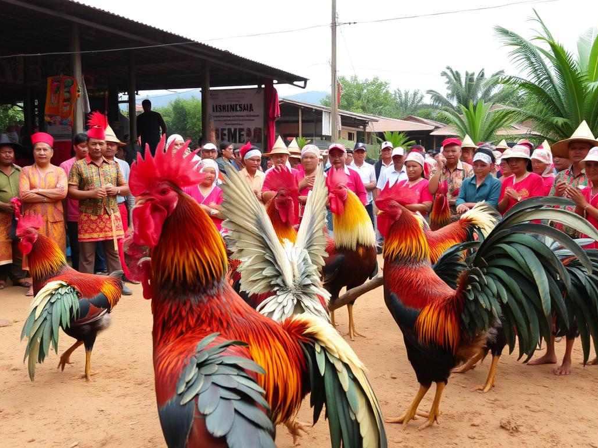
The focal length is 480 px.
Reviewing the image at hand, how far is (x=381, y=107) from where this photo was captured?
7498 centimetres

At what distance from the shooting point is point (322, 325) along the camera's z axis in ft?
7.85

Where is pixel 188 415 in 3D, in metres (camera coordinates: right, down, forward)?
(-0.41, 0.70, 1.78)

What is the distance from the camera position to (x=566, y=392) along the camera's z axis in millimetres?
4028

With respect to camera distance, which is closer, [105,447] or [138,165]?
[138,165]

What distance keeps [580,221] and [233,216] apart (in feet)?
7.16

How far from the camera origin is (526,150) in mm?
6270

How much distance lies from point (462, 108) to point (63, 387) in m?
20.4

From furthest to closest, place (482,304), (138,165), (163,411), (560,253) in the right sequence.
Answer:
(560,253) → (482,304) → (138,165) → (163,411)

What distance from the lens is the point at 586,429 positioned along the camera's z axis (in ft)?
11.1

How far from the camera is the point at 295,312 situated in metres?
3.20

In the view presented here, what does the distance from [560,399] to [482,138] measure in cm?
1975

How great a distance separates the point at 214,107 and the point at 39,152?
850cm

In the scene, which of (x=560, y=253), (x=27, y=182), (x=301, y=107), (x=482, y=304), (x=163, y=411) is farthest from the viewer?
(x=301, y=107)

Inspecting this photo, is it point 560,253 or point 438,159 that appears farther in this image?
point 438,159

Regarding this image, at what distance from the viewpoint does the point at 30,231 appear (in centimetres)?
471

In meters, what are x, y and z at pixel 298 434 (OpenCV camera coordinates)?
(0.00, 1.49, 3.40)

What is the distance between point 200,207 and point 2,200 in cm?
594

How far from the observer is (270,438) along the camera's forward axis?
1.82 m

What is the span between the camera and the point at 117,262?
7310 mm

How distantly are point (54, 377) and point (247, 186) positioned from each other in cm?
264

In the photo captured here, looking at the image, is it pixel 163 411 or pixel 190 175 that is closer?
pixel 163 411

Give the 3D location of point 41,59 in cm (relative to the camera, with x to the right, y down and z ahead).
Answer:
(-648, -415, 1223)
